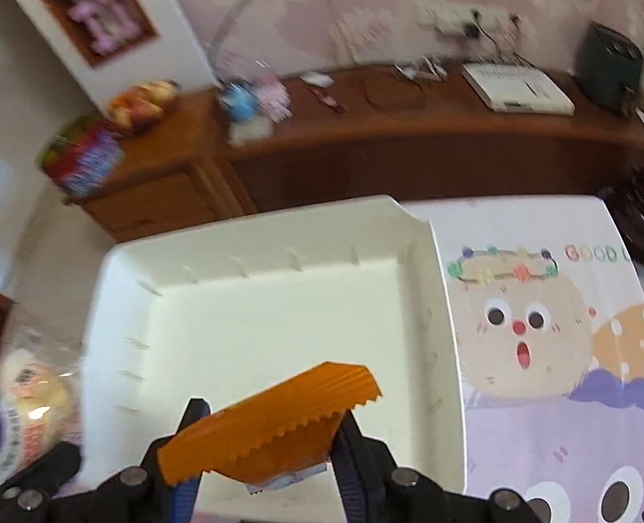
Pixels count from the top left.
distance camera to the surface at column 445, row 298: 23.4 cm.
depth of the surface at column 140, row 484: 5.6 cm.
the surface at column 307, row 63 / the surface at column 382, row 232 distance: 106.5 cm.
